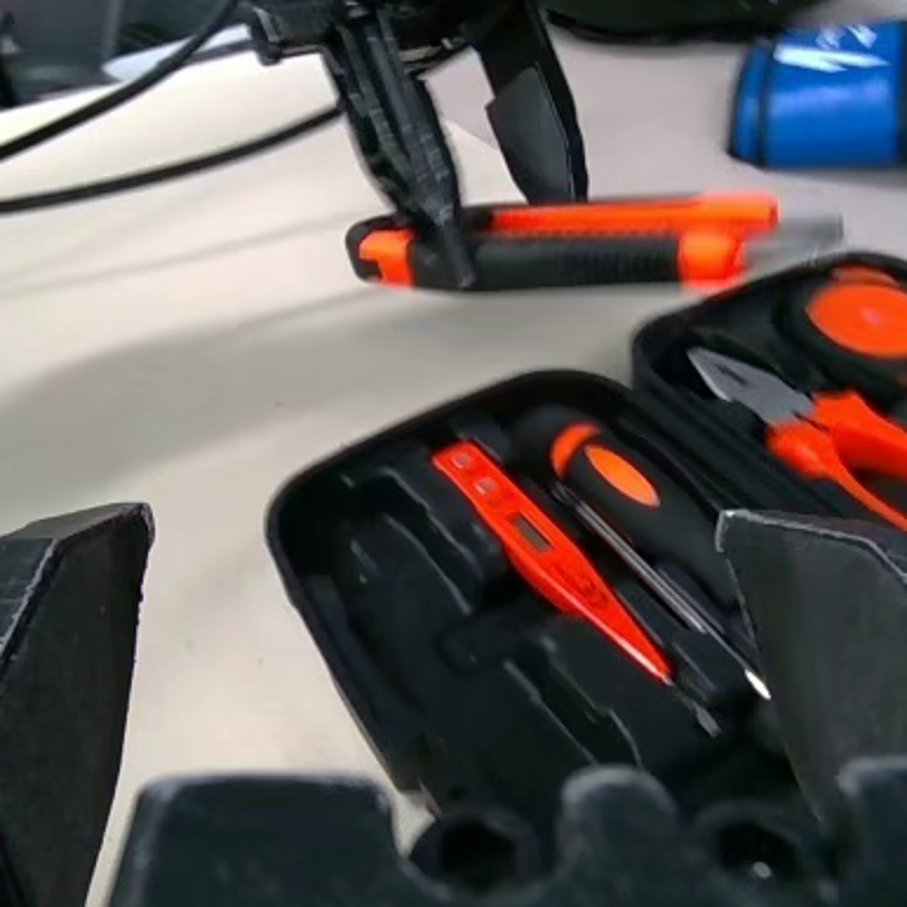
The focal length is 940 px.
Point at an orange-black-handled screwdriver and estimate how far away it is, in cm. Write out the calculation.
Location: (546, 558)
Opposite edges: (533, 588), (575, 546)
Size in the image = √((575 - 533)² + (588 - 546)²) = 59 px
Physical size ≈ 1.8 cm
Depth = focal length × physical size / size in the image = 940 × 1.8 / 59 = 28.7 cm
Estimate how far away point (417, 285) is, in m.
0.262
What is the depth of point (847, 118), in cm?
45.9
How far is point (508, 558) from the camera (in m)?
0.280
